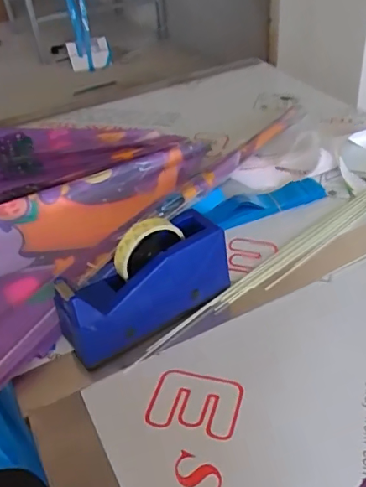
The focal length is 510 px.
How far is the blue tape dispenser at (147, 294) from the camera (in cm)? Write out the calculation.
Opposite edges: (65, 338), (224, 236)
True span ≈ 21.9 cm
Apparent span = √((224 - 65)² + (338 - 236)²) = 189 px
Distance from the camera = focal length × true span / apparent span = 510 × 21.9 / 189 = 59.1 cm
